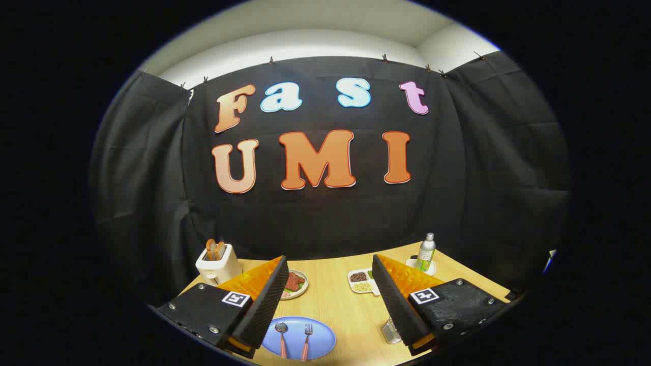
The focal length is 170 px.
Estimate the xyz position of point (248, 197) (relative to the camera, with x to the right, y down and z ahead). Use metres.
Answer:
(-0.407, 0.044, 0.770)

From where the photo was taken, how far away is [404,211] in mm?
827

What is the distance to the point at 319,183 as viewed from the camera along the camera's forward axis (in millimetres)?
775

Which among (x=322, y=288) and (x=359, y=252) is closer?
(x=322, y=288)

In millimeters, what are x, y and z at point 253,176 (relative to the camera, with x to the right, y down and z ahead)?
(-379, -78, 758)

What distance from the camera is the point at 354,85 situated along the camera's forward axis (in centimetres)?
71.2

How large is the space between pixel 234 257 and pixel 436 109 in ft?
4.568

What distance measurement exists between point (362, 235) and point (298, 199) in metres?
0.386

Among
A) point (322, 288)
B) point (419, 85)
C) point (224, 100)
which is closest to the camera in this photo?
point (322, 288)

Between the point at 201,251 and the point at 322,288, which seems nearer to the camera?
the point at 322,288

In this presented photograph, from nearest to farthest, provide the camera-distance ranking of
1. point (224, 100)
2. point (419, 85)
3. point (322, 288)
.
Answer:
point (322, 288) → point (224, 100) → point (419, 85)

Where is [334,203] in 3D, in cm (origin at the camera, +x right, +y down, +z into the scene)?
(2.4, 7.5, 79.3)

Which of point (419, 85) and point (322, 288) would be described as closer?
point (322, 288)

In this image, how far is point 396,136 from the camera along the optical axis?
0.767 meters

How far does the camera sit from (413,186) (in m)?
0.814

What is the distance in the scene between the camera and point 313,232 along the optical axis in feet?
2.640

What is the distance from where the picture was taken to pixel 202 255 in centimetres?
42.0

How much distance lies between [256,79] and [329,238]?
109.7cm

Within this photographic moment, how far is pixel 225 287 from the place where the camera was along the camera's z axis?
0.240 feet

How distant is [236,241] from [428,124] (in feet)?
4.429

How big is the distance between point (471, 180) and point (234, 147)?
1408 mm

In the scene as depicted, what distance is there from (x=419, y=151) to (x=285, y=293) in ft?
3.192

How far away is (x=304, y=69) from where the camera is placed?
679 millimetres
